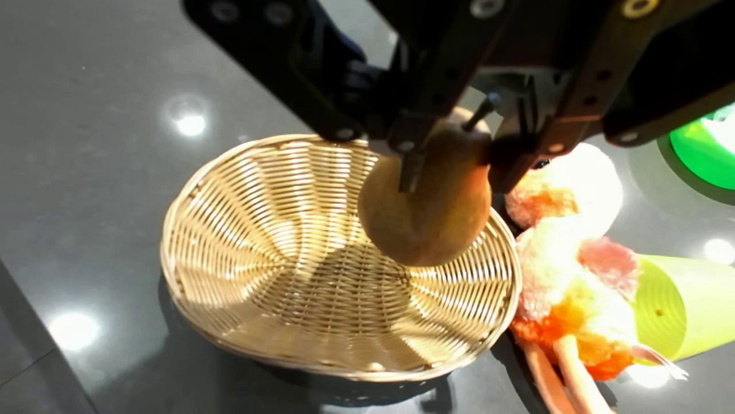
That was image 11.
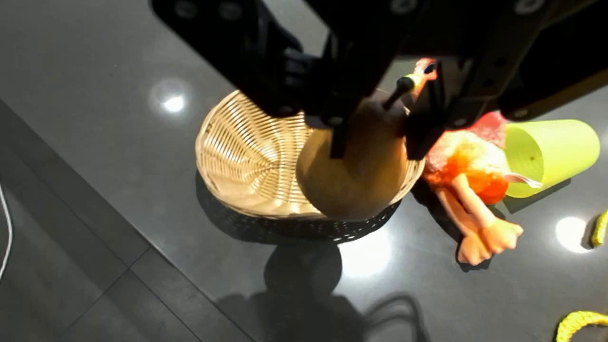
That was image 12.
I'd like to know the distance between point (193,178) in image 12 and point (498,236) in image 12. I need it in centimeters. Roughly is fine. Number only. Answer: 33
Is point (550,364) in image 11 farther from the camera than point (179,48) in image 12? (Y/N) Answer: N.
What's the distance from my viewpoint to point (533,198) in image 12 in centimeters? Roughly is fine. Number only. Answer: 41
